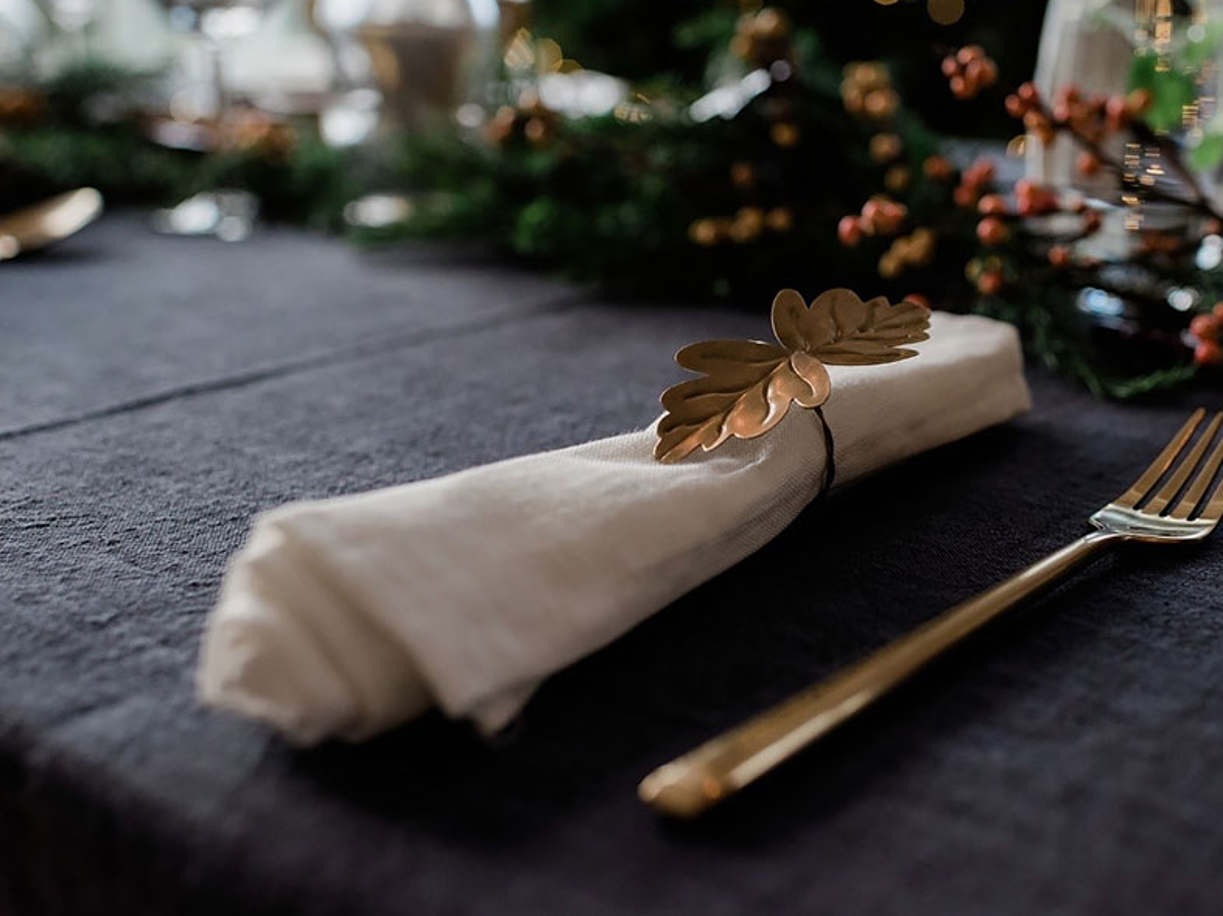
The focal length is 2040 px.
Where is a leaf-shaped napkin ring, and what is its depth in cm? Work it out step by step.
Pixel: (780, 370)
Endpoints: (654, 445), (915, 304)
Apparent size = sqrt((915 - 654)^2 + (445 - 304)^2) = 297 px
Real size ≈ 7.9 cm
Distance from the camera = focal length * real size / apparent size = 2040 * 7.9 / 297 = 54.3 cm
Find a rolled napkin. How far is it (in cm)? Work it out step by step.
Pixel: (546, 551)
Endpoints: (198, 686), (1016, 370)
Apparent size = sqrt((1016 - 198)^2 + (686 - 370)^2) = 877 px
Real size ≈ 19.7 cm
Distance from the camera = focal length * real size / apparent size = 2040 * 19.7 / 877 = 45.8 cm
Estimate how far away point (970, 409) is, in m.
0.612
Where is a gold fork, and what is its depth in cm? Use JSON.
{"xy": [962, 622], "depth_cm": 47.1}
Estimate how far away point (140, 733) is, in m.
0.445
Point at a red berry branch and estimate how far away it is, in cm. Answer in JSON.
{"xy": [1181, 181], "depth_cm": 72.9}
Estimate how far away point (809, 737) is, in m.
0.434
